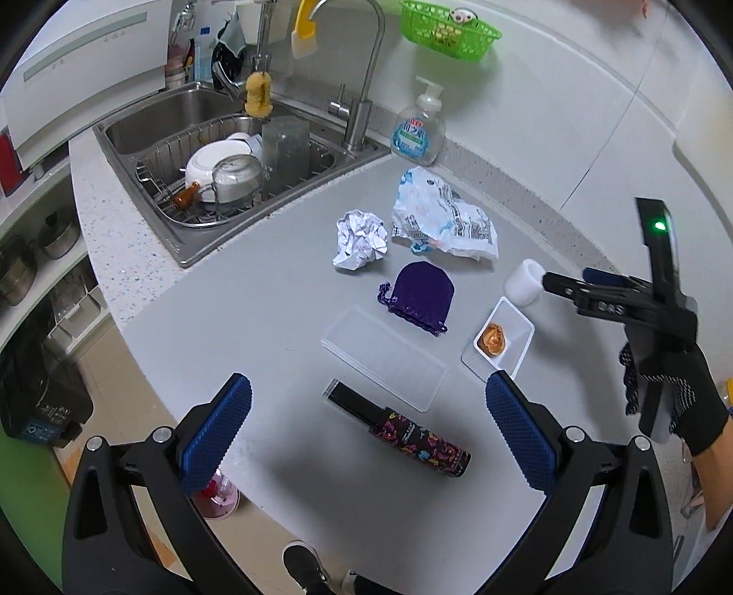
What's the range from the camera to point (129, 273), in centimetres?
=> Looks like 22.2 centimetres.
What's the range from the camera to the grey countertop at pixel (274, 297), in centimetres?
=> Looks like 24.9 centimetres.
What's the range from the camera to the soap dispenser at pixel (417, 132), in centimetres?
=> Looks like 40.4 centimetres.
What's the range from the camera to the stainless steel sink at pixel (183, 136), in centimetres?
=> Looks like 40.0 centimetres.
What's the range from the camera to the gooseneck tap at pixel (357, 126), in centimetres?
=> Looks like 40.3 centimetres.
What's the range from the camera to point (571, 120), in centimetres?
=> Looks like 27.9 centimetres.
